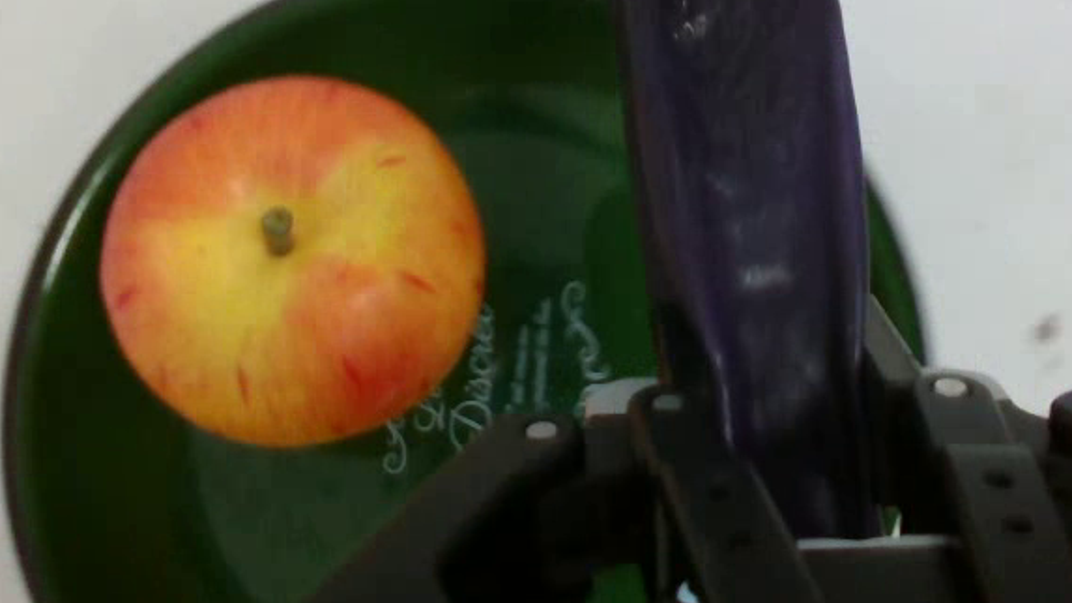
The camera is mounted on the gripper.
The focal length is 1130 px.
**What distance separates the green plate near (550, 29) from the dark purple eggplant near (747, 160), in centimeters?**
About 13.6cm, straight-line.

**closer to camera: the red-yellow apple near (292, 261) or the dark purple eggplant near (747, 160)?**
It's the dark purple eggplant.

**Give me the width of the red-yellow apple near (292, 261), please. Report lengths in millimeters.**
Best guess: 81mm.

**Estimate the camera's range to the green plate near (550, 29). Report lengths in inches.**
11.7in from the camera.

